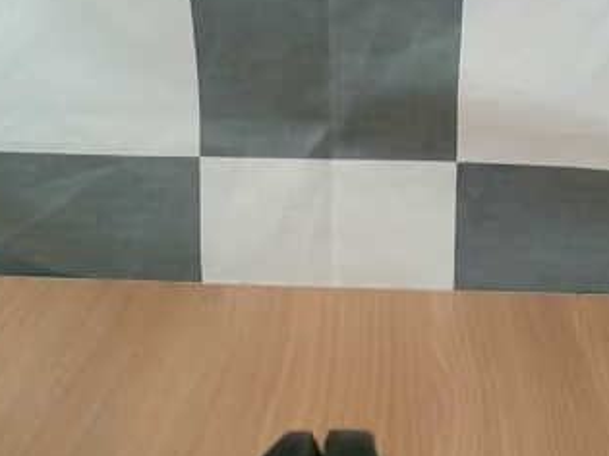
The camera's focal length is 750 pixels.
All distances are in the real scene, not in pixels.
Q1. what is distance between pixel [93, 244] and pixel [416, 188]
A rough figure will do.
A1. 20 cm

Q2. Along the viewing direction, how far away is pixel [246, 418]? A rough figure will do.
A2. 36 cm

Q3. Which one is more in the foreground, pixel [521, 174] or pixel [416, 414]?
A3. Pixel [416, 414]

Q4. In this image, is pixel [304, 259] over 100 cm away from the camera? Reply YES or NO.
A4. NO

